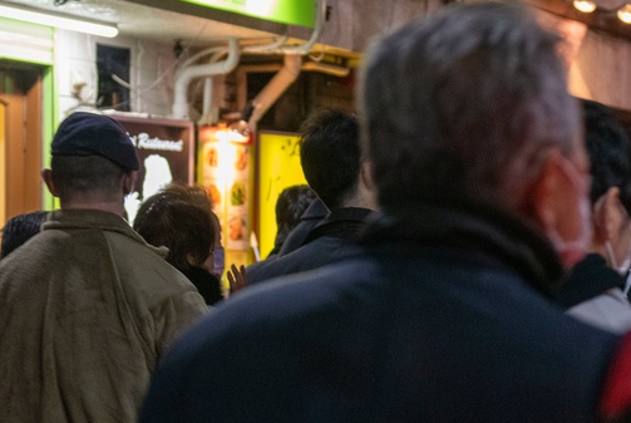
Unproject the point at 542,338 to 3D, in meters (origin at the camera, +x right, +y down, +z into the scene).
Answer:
(0.30, 0.17, 1.91)

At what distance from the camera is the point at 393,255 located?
202 centimetres

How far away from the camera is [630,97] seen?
61.0 feet

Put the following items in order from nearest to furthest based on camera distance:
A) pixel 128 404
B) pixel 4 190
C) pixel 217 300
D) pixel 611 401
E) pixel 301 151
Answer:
pixel 611 401 → pixel 128 404 → pixel 301 151 → pixel 217 300 → pixel 4 190

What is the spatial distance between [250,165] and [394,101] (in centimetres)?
1036

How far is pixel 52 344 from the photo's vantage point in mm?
4374

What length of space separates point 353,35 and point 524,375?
11157 mm

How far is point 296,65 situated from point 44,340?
8.02 metres

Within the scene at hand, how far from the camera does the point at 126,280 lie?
4.46m

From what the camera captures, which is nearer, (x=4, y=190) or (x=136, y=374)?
(x=136, y=374)

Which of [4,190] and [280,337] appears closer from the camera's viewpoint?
[280,337]

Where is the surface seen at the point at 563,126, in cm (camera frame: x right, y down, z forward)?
(34, -12, 203)

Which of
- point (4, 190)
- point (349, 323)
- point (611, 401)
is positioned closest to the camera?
point (611, 401)

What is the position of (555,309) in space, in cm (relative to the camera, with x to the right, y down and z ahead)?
(32, 13, 197)

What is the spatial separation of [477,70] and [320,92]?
11.7 metres

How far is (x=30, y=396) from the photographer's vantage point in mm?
4380

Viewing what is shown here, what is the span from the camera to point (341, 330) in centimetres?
198

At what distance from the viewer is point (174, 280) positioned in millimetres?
4554

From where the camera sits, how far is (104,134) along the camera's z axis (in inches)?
182

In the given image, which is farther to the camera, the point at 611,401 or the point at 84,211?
the point at 84,211

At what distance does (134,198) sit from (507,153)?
29.9ft

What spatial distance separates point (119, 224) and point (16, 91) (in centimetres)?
643

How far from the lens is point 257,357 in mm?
2032
